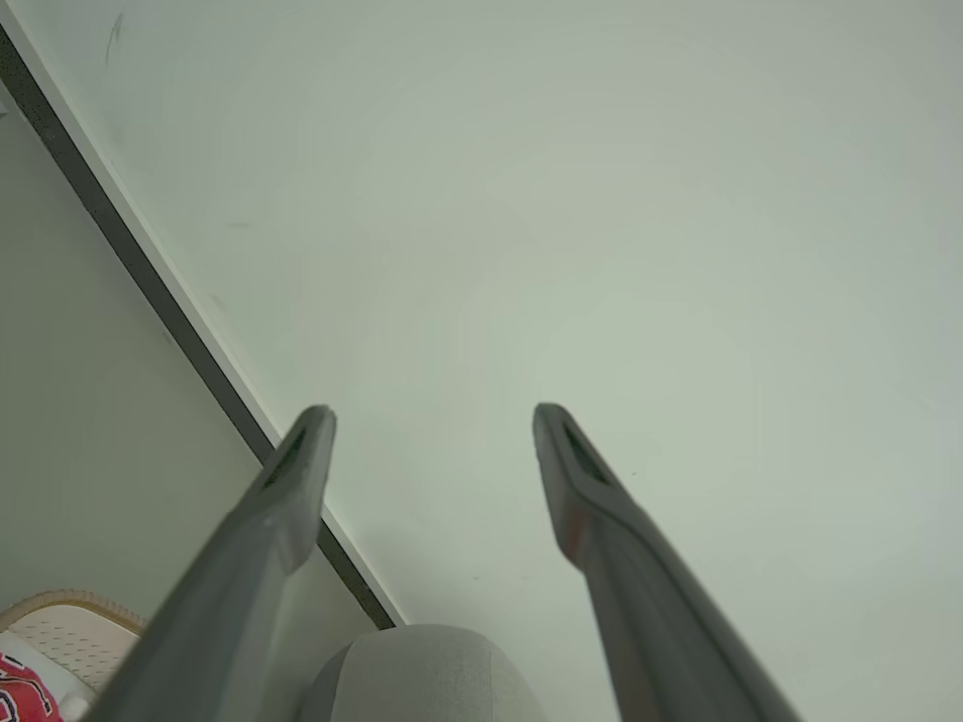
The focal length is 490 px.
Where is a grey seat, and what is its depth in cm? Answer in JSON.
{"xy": [418, 673], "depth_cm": 67.7}
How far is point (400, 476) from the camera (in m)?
0.865
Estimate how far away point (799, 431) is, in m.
0.765
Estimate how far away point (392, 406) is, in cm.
80.3
